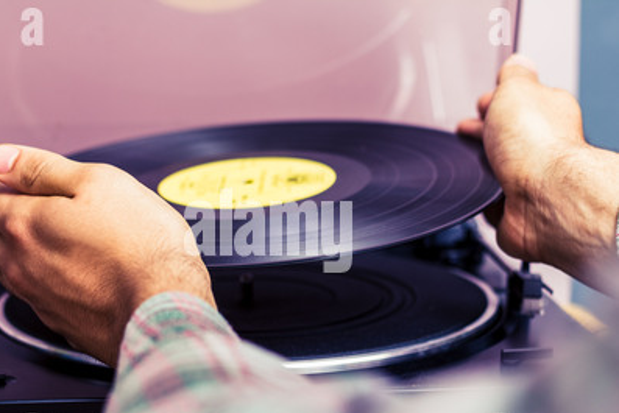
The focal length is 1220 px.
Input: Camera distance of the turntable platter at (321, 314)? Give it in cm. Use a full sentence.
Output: The turntable platter at (321, 314) lies at roughly 67.7 cm from the camera.
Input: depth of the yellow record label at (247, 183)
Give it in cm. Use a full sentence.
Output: Along the camera's viewing axis, the yellow record label at (247, 183) is 73.1 cm out.
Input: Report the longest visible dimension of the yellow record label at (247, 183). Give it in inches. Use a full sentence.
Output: The object referred to as the yellow record label at (247, 183) is roughly 4.2 in long.
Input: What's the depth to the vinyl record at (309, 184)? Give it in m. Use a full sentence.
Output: The estimated depth of the vinyl record at (309, 184) from the camera is 0.719 m.
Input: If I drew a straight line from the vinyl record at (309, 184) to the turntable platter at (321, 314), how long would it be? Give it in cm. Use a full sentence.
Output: The vinyl record at (309, 184) and the turntable platter at (321, 314) are 8.5 cm apart.
